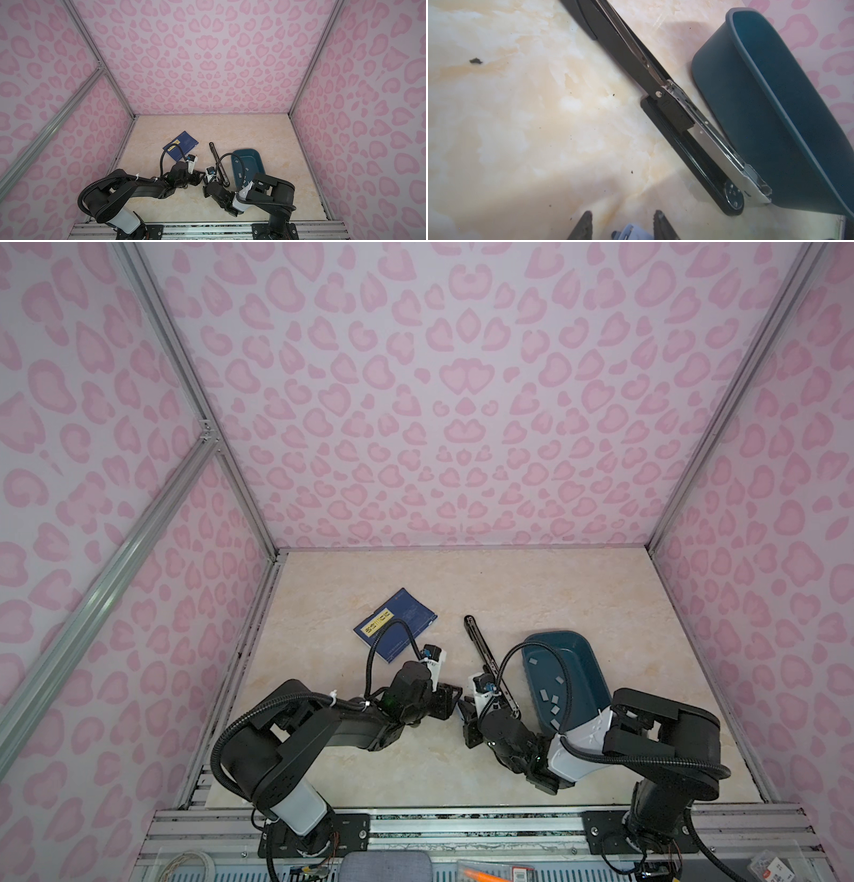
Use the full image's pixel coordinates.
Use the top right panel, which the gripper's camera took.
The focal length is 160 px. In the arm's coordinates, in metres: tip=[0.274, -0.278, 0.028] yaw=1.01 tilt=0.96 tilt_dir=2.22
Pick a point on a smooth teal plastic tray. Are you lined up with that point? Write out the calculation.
Smooth teal plastic tray: pixel (727, 86)
Going straight down, the gripper lands at: (605, 217)
Offset right in the picture ~ 0.132 m
Offset up in the picture ~ 0.123 m
Picture right, in the arm's axes = (cos(yaw), sin(yaw)) = (cos(1.01), sin(1.01)) = (0.532, 0.847)
Picture up, in the arm's axes = (-sin(yaw), cos(yaw)) = (-0.847, 0.532)
Move = offset right * picture right + offset up * picture up = 0.132 * (0.532, 0.847) + 0.123 * (-0.847, 0.532) = (-0.034, 0.177) m
Goal = tip + move = (0.274, -0.278) + (-0.034, 0.177) = (0.240, -0.101) m
Length of the move = sqrt((-0.034)**2 + 0.177**2) = 0.180 m
Lined up (within 0.02 m)? 0.180 >= 0.02, so no
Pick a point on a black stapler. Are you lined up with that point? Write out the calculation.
Black stapler: pixel (676, 113)
Going straight down, the gripper lands at: (605, 217)
Offset right in the picture ~ 0.058 m
Offset up in the picture ~ 0.080 m
Picture right, in the arm's axes = (cos(yaw), sin(yaw)) = (cos(1.01), sin(1.01)) = (0.532, 0.847)
Picture up, in the arm's axes = (-sin(yaw), cos(yaw)) = (-0.847, 0.532)
Move = offset right * picture right + offset up * picture up = 0.058 * (0.532, 0.847) + 0.080 * (-0.847, 0.532) = (-0.037, 0.092) m
Goal = tip + move = (0.274, -0.278) + (-0.037, 0.092) = (0.237, -0.186) m
Length of the move = sqrt((-0.037)**2 + 0.092**2) = 0.099 m
Lined up (within 0.02 m)? 0.099 >= 0.02, so no
